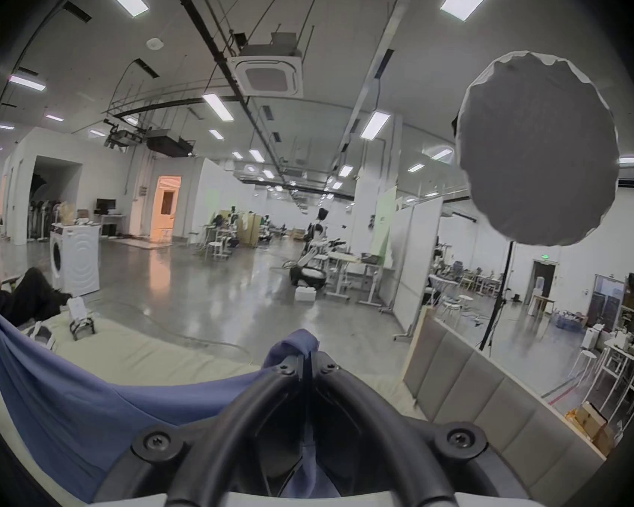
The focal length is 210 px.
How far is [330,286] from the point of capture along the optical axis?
4139 mm

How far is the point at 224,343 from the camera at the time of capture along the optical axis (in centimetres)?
168.2

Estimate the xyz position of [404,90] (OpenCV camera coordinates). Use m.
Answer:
(2.000, -3.712, 3.643)

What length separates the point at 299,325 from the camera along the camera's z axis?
2389 mm

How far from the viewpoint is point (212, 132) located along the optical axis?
18.940 feet

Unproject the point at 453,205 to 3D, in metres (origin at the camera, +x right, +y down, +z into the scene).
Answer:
(5.543, -1.972, 7.347)

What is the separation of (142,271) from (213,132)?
5214 mm

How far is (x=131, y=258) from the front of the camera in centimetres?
348.3

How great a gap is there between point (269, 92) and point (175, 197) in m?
5.189

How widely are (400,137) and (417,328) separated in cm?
614.7

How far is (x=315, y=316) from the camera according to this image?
2.720m

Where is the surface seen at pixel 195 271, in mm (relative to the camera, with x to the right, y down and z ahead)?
(-2335, 338, 3647)

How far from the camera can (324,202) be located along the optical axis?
22.793ft

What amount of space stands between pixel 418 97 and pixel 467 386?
18.077ft

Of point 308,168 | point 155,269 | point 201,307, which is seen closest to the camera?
point 201,307

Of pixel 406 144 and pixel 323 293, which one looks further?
pixel 406 144

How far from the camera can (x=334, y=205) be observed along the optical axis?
22.754 ft

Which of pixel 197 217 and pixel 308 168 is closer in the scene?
pixel 197 217

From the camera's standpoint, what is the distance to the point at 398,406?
0.676 meters

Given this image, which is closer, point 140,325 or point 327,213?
point 140,325

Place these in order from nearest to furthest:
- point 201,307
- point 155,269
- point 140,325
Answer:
point 140,325
point 201,307
point 155,269

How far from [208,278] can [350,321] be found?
2552mm

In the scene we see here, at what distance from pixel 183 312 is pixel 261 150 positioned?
20.986 ft
